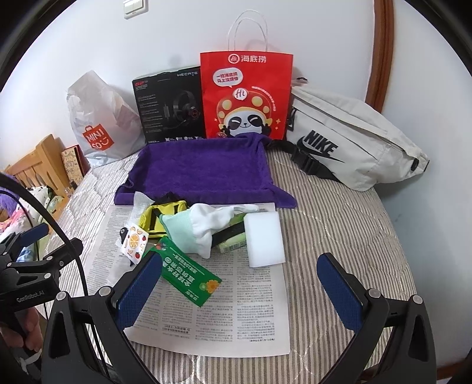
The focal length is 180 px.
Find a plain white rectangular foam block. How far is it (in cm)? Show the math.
Pixel: (262, 229)
Endpoints: (260, 212), (267, 265)
Span in the image = √((267 - 260)² + (265 - 212)²) = 53 px
True span ≈ 8.0 cm
Distance = focal length · true span / span in the image = 180 · 8.0 / 53 = 27.2 cm
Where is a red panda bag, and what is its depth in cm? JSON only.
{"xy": [244, 86], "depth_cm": 39.6}
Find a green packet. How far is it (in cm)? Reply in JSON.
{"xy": [195, 281], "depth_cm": 24.9}
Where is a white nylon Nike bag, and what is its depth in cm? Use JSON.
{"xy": [339, 131], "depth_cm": 35.1}
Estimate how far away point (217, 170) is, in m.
0.430
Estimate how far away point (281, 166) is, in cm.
45.2
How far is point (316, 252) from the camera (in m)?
0.288
